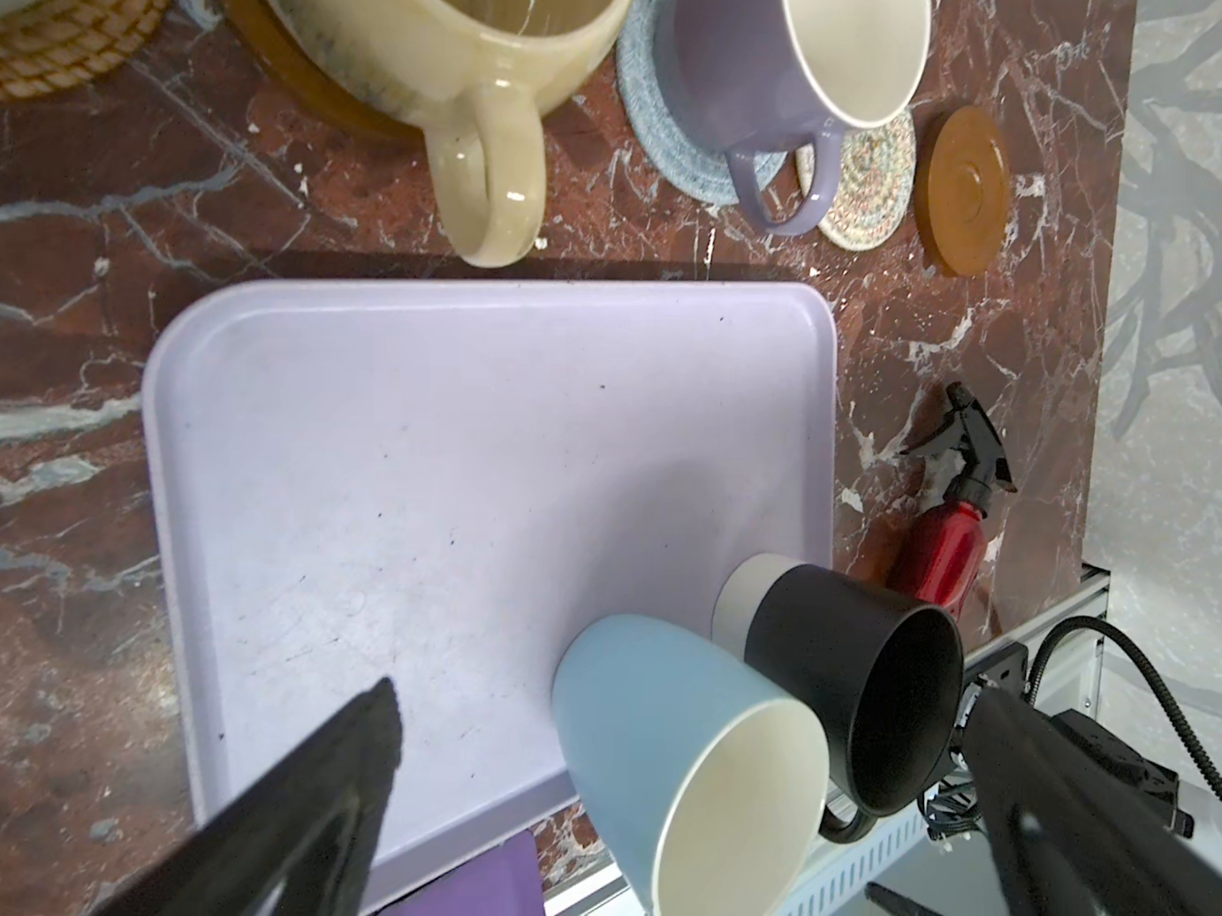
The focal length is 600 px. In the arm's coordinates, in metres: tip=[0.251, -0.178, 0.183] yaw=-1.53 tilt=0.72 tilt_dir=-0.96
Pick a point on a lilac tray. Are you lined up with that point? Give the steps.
Lilac tray: pixel (451, 468)
Where the gripper would land, going straight down: (410, 487)
Gap right in the image: about 0.016 m
Gap up in the image: about 0.004 m
Image right, in the arm's axes = (cos(yaw), sin(yaw)) = (cos(-1.53), sin(-1.53)) = (0.041, -0.999)
Image up, in the arm's axes = (-sin(yaw), cos(yaw)) = (0.999, 0.041)
Move = gap right * image right + gap up * image up = 0.016 * (0.041, -0.999) + 0.004 * (0.999, 0.041) = (0.005, -0.016) m
New position = tip + move = (0.251, -0.178) + (0.005, -0.016) = (0.256, -0.194) m
Length of the move = sqrt(0.005^2 + (-0.016)^2) = 0.017 m
Lined up (within 0.02 m)? 0.017 < 0.02, so yes
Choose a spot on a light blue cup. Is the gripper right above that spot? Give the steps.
Light blue cup: pixel (694, 748)
Where the gripper would land, going straight down: (410, 487)
Gap right in the image: about 0.060 m
Gap up in the image: about -0.071 m
Image right, in the arm's axes = (cos(yaw), sin(yaw)) = (cos(-1.53), sin(-1.53)) = (0.041, -0.999)
Image up, in the arm's axes = (-sin(yaw), cos(yaw)) = (0.999, 0.041)
Move = gap right * image right + gap up * image up = 0.060 * (0.041, -0.999) + (-0.071) * (0.999, 0.041) = (-0.068, -0.063) m
New position = tip + move = (0.251, -0.178) + (-0.068, -0.063) = (0.183, -0.241) m
Length of the move = sqrt((-0.068)^2 + (-0.063)^2) = 0.093 m
Lined up (within 0.02 m)? 0.093 >= 0.02, so no
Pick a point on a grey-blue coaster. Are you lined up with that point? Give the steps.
Grey-blue coaster: pixel (694, 167)
Where the gripper would land, going straight down: (410, 487)
Gap right in the image: about 0.133 m
Gap up in the image: about 0.129 m
Image right, in the arm's axes = (cos(yaw), sin(yaw)) = (cos(-1.53), sin(-1.53)) = (0.041, -0.999)
Image up, in the arm's axes = (-sin(yaw), cos(yaw)) = (0.999, 0.041)
Move = gap right * image right + gap up * image up = 0.133 * (0.041, -0.999) + 0.129 * (0.999, 0.041) = (0.134, -0.128) m
New position = tip + move = (0.251, -0.178) + (0.134, -0.128) = (0.385, -0.306) m
Length of the move = sqrt(0.134^2 + (-0.128)^2) = 0.185 m
Lined up (within 0.02 m)? 0.185 >= 0.02, so no
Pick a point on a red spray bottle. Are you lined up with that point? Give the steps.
Red spray bottle: pixel (941, 556)
Where the gripper would land, going straight down: (410, 487)
Gap right in the image: about 0.330 m
Gap up in the image: about -0.093 m
Image right, in the arm's axes = (cos(yaw), sin(yaw)) = (cos(-1.53), sin(-1.53)) = (0.041, -0.999)
Image up, in the arm's axes = (-sin(yaw), cos(yaw)) = (0.999, 0.041)
Move = gap right * image right + gap up * image up = 0.330 * (0.041, -0.999) + (-0.093) * (0.999, 0.041) = (-0.079, -0.333) m
New position = tip + move = (0.251, -0.178) + (-0.079, -0.333) = (0.172, -0.511) m
Length of the move = sqrt((-0.079)^2 + (-0.333)^2) = 0.342 m
Lined up (within 0.02 m)? 0.342 >= 0.02, so no
